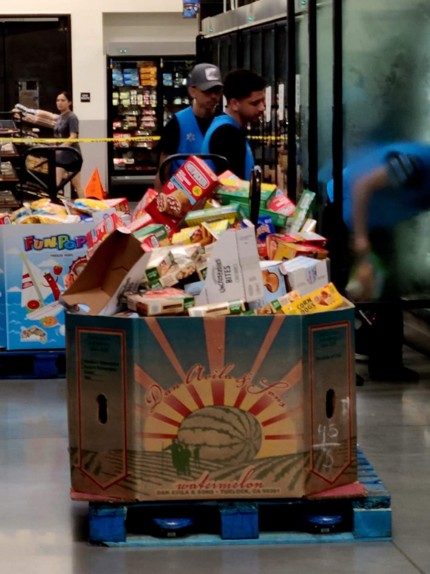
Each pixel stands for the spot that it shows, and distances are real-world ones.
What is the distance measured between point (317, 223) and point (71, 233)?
6.38 feet

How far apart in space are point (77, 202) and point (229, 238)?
19.1ft

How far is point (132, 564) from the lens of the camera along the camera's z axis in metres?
6.33

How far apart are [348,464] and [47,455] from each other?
2359 millimetres

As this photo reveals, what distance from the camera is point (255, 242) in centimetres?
688

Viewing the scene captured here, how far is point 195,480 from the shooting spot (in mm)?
6527

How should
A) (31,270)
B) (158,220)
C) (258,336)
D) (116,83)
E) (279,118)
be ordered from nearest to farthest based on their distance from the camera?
1. (258,336)
2. (158,220)
3. (31,270)
4. (279,118)
5. (116,83)

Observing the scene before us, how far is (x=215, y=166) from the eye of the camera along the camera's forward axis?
11.3 m

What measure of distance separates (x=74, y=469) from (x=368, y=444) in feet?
8.39

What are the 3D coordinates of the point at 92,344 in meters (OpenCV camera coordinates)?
(-0.41, 0.19, 6.63)

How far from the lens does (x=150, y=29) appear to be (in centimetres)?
3809

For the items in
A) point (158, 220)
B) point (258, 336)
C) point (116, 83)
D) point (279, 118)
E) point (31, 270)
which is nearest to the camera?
point (258, 336)

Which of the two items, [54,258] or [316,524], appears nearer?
[316,524]

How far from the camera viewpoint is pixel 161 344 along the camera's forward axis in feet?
21.1

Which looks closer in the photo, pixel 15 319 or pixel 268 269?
pixel 268 269

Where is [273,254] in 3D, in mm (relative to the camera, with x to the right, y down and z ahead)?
(233, -128, 7820)

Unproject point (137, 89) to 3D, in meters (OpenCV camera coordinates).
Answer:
(-1.50, -3.84, 38.34)

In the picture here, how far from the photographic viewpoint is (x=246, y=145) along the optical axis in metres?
11.1

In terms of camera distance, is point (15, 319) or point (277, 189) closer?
point (277, 189)

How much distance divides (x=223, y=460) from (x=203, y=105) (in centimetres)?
601

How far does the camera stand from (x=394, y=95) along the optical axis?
11.7m

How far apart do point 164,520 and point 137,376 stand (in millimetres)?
539

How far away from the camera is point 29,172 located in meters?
18.1
